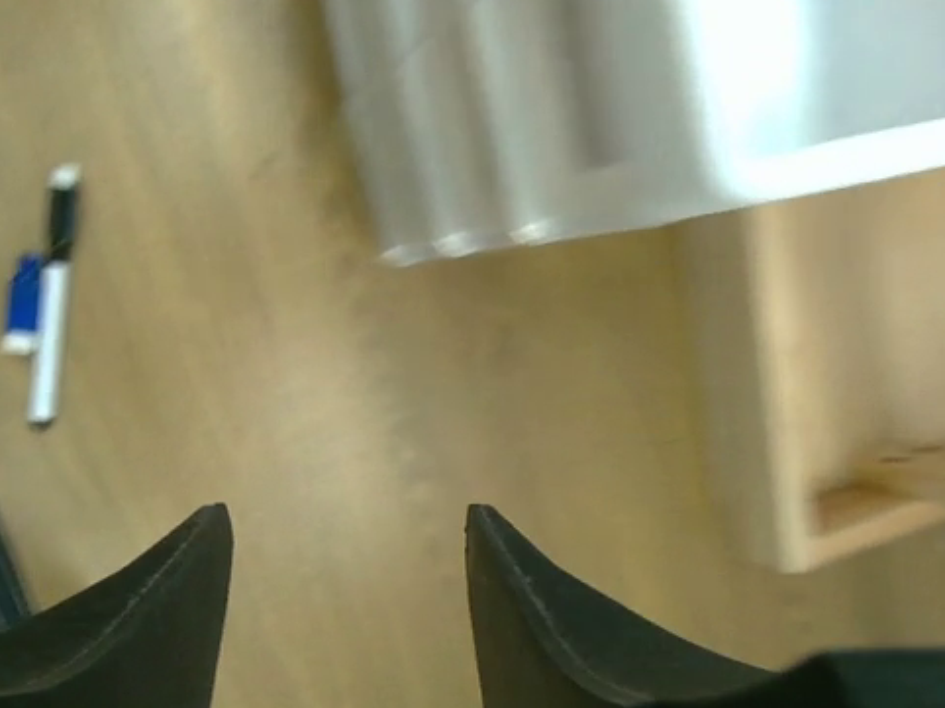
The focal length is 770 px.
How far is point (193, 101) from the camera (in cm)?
33.8
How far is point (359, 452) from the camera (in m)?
0.383
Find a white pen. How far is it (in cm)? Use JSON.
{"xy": [55, 275], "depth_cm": 32.3}
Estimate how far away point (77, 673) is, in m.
0.074
